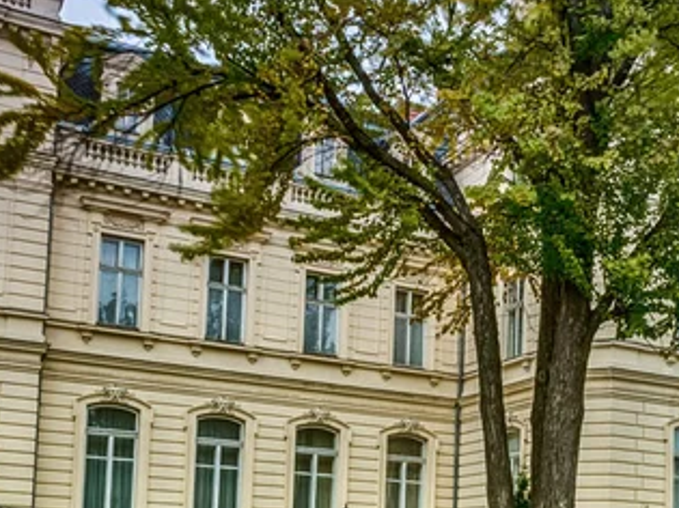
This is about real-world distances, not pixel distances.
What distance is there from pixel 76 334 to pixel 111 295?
1.23 meters

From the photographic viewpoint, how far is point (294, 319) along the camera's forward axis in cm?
2994

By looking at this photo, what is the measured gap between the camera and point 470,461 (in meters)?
30.9

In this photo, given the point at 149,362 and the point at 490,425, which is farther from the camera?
the point at 149,362

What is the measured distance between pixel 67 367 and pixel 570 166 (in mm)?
16644

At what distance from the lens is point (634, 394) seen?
27853mm

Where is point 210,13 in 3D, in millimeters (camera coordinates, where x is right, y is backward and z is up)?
(-1197, -12611, 2231)

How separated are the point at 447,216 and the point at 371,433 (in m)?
17.0

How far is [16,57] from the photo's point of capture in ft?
87.5

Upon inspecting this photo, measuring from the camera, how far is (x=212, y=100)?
44.7 feet

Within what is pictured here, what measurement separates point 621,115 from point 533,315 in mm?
16907

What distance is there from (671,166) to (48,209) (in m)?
16.5

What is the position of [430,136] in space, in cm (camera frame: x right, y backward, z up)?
(101, -1506, 131)

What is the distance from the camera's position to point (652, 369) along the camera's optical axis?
28.2 m

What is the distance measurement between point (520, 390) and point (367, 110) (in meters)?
16.4

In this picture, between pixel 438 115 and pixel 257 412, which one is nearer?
pixel 438 115

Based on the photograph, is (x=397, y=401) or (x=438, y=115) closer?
(x=438, y=115)

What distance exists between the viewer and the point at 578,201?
12.9 meters

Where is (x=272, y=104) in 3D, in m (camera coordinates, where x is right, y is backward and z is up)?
(-0.66, -13.38, 1.48)

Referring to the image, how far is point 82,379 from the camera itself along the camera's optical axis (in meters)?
27.4

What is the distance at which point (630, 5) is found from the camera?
12.4 metres
